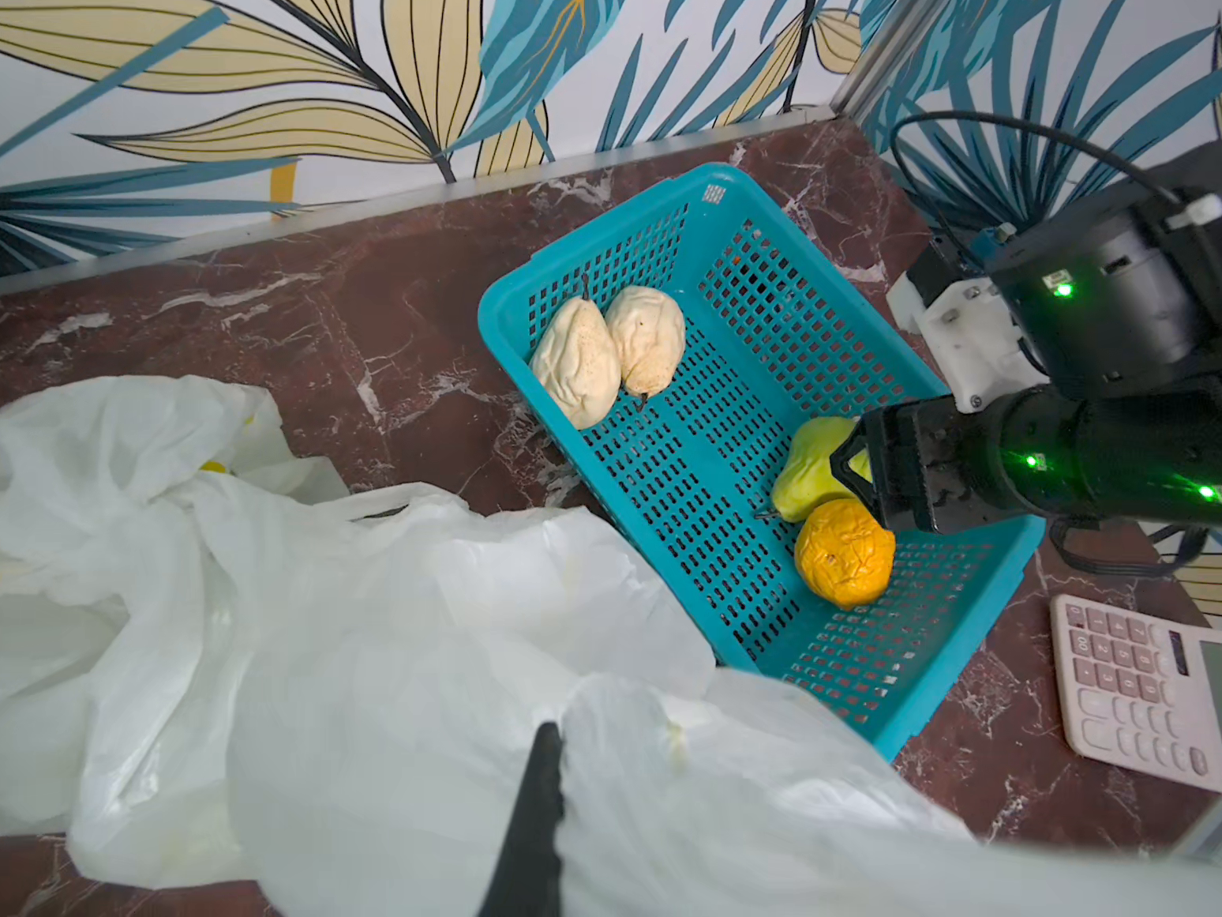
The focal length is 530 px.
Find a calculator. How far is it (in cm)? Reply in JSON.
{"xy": [1163, 697], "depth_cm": 43.3}
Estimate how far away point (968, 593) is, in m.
0.347
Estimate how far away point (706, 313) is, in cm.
50.2
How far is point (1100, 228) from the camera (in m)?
0.180
